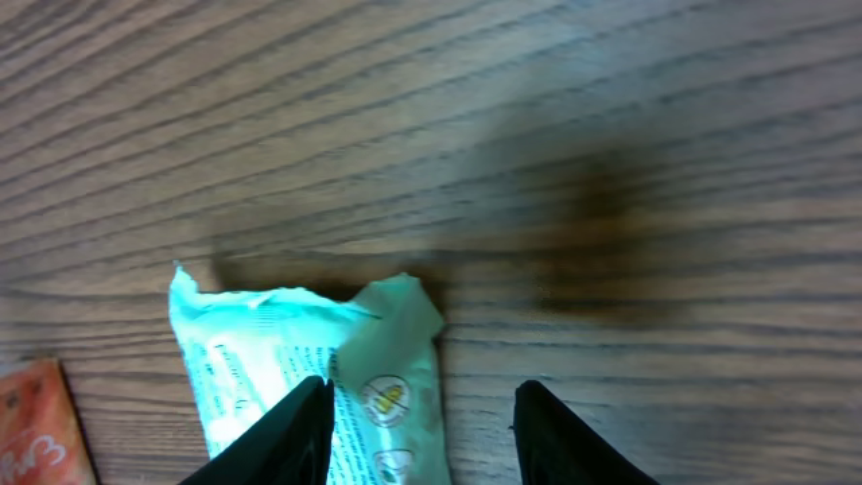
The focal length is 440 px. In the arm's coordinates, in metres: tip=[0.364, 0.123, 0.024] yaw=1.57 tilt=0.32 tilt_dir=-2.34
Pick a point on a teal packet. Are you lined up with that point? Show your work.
Teal packet: pixel (261, 338)
Where the gripper would land: (453, 339)
Gap right in the image: about -0.047 m
Gap up in the image: about 0.005 m
Image right, in the arm's axes = (cos(yaw), sin(yaw)) = (cos(1.57), sin(1.57)) = (0.001, 1.000)
Image up, in the arm's axes = (-sin(yaw), cos(yaw)) = (-1.000, 0.001)
Move = gap right * image right + gap up * image up = -0.047 * (0.001, 1.000) + 0.005 * (-1.000, 0.001) = (-0.005, -0.047) m
Target = tip + move = (0.364, 0.123) + (-0.005, -0.047) = (0.359, 0.076) m
Distance to move = sqrt((-0.005)^2 + (-0.047)^2) = 0.047 m
Lined up (within 0.02 m)? 0.047 >= 0.02, so no
